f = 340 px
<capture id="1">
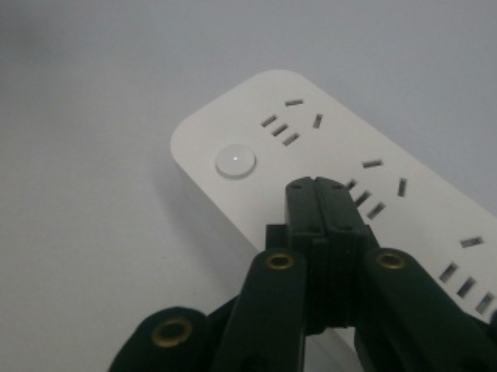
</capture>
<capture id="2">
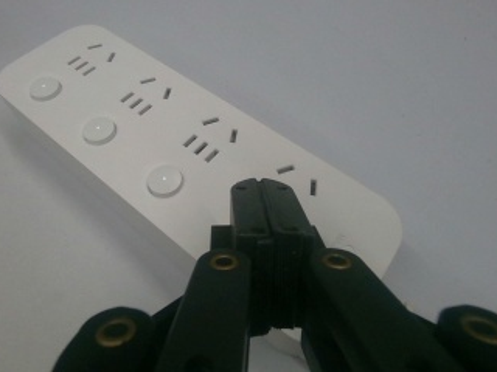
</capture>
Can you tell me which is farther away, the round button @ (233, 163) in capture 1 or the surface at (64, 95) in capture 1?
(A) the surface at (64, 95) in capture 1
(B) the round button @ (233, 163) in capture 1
A
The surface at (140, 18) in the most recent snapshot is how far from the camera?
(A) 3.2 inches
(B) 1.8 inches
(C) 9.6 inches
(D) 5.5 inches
C
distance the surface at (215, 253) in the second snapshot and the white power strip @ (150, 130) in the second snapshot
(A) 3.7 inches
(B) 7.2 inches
A
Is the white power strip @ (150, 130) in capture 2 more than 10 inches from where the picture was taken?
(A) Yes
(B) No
B
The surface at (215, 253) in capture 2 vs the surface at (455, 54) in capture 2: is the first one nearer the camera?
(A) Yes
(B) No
A
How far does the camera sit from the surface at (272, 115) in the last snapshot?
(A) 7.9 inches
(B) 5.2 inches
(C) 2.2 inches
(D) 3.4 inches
A
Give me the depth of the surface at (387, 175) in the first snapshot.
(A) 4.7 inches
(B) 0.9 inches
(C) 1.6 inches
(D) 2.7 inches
A
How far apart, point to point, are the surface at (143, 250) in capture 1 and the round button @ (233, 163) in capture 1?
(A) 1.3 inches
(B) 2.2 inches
B
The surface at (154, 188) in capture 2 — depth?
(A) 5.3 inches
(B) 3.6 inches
A
